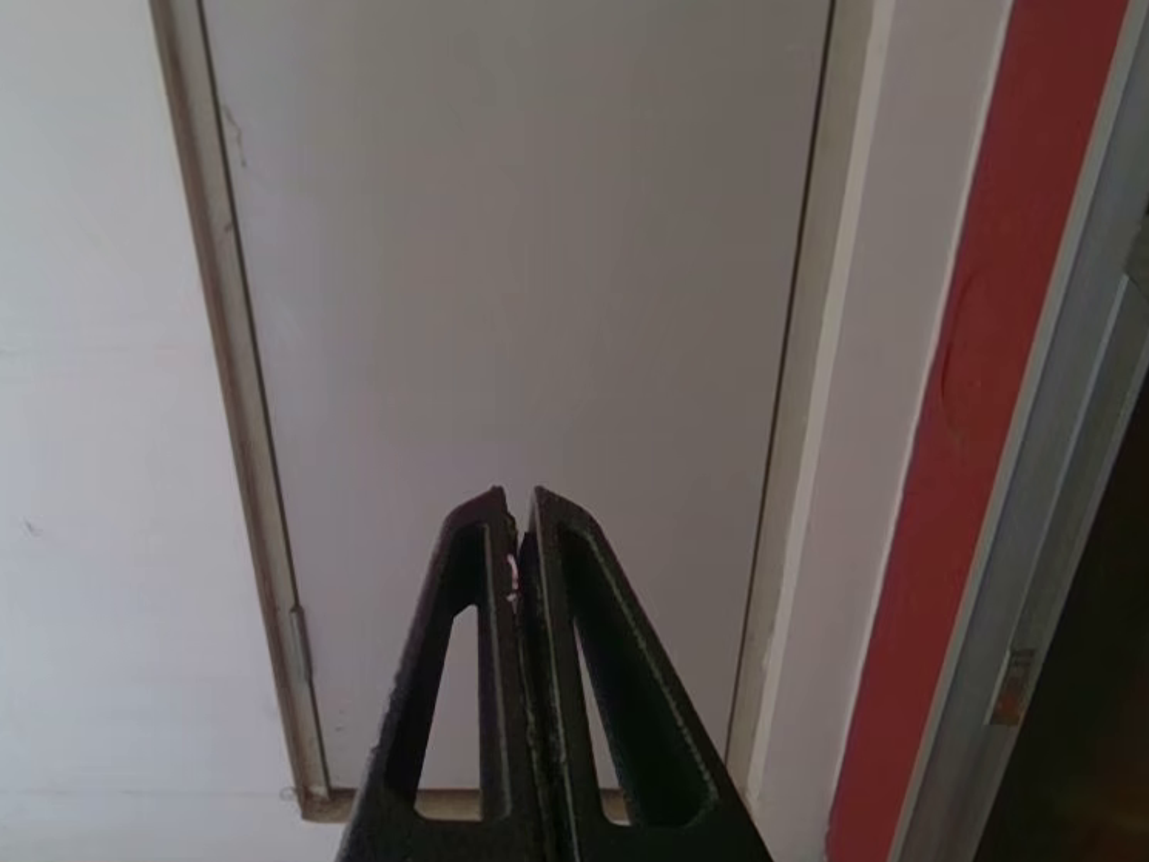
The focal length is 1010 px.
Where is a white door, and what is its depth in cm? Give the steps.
Location: (518, 306)
Endpoints: (266, 391), (774, 391)
Span in pixels = 774 − 266 = 508 px
Physical span ≈ 49.9 cm
Depth = focal length × physical span / span in pixels = 1010 × 49.9 / 508 = 99.2 cm
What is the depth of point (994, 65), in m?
0.767
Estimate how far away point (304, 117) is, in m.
0.863
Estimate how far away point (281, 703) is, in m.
1.212
